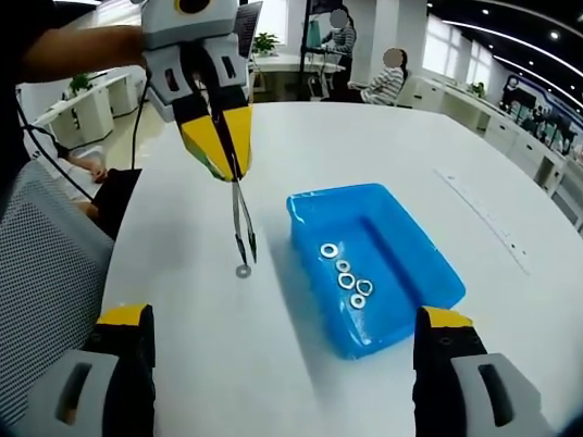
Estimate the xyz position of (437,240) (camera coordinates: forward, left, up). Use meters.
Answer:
(0.272, -0.202, -0.033)

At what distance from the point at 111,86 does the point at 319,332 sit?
4244 mm

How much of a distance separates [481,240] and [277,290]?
1.052 ft

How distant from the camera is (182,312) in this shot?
7.36 inches

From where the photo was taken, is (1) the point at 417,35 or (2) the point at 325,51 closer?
(2) the point at 325,51

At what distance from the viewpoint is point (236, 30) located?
2.032 ft

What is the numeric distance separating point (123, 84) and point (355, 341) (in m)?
4.19

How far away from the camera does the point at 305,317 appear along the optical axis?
0.20 m

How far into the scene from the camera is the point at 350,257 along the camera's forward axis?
9.71 inches

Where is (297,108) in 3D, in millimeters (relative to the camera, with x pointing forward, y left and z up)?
(637, -19, 332)

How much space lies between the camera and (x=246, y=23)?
580 millimetres

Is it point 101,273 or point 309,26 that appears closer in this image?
point 101,273

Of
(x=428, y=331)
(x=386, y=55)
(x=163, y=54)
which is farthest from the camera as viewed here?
(x=386, y=55)

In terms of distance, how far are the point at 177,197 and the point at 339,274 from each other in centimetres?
24.6

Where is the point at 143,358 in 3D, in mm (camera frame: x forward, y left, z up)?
(62, 56, -55)

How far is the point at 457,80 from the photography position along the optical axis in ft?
12.02

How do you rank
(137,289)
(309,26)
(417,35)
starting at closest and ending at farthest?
(137,289) < (309,26) < (417,35)

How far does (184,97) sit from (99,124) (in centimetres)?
335.3

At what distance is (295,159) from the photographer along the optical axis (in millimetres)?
399

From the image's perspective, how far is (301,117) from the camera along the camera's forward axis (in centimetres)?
56.8

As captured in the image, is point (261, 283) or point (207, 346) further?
point (261, 283)

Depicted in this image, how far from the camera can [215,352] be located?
16.4 cm

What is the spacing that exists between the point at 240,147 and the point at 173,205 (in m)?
0.20
